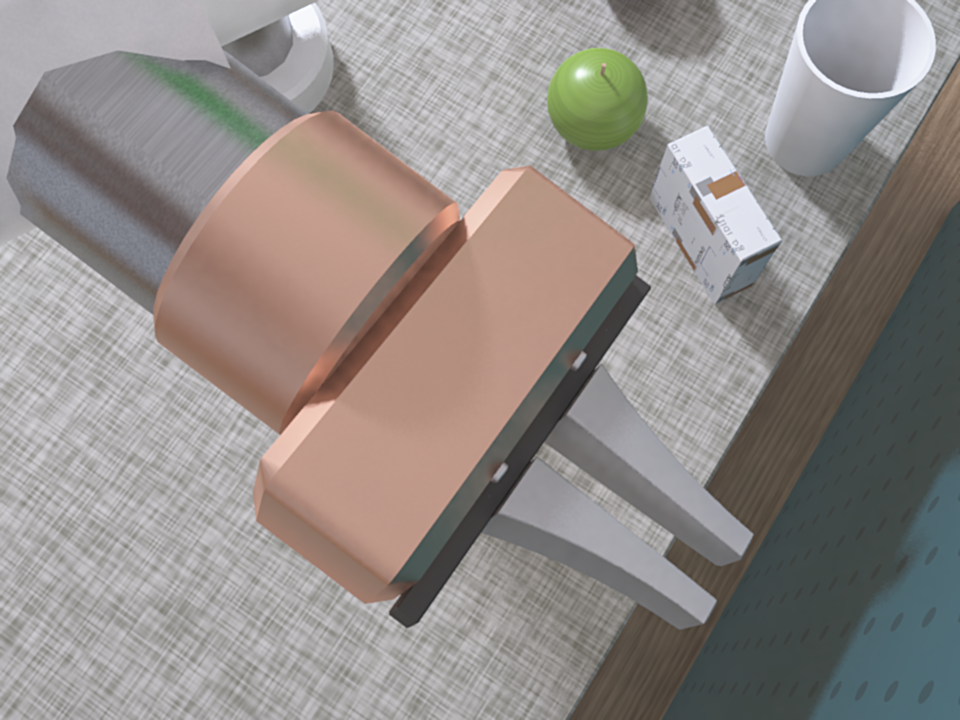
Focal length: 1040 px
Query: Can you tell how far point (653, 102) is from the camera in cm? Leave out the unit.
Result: 69.8
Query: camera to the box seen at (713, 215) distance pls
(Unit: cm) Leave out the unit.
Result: 59.5
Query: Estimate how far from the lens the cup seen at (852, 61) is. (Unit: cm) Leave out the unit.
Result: 64.5
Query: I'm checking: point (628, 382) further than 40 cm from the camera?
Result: Yes.
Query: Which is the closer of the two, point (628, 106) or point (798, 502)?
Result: point (628, 106)
